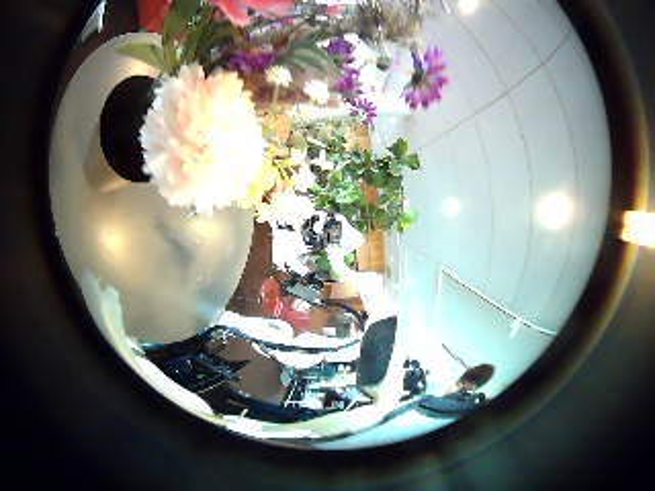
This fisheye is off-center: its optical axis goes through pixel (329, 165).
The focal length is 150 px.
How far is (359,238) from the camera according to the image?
505mm

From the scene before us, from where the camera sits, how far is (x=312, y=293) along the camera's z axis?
0.897ft
